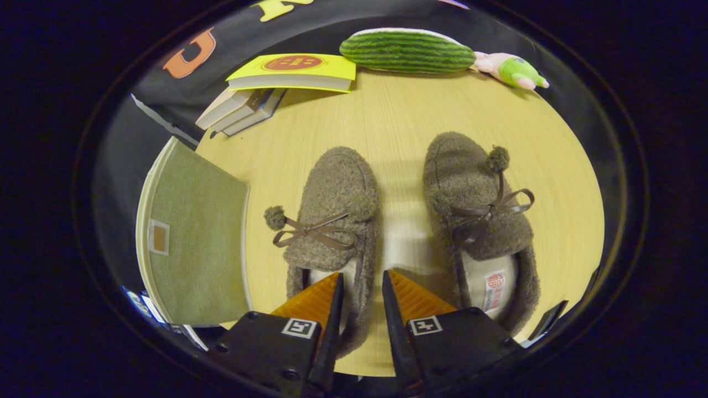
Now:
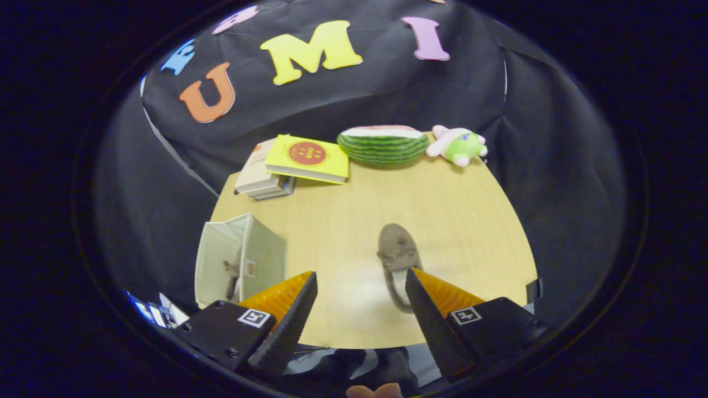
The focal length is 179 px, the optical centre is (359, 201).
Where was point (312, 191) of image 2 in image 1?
[299, 108]
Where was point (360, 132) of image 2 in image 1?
[374, 30]
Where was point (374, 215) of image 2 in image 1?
[405, 129]
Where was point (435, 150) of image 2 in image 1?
[485, 66]
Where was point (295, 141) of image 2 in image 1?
[278, 57]
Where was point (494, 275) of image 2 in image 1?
[576, 252]
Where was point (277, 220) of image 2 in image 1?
[244, 156]
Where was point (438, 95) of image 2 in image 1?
[465, 28]
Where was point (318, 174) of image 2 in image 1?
[307, 79]
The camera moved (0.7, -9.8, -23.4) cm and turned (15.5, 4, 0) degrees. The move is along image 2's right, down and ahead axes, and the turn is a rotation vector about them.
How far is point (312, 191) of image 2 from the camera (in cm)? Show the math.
In image 1: (299, 108)
Lens distortion: too large to triangulate
Depth ≈ 59.9 cm
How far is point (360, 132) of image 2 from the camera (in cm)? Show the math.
In image 1: (374, 30)
Lens distortion: too large to triangulate
Depth ≈ 51.9 cm
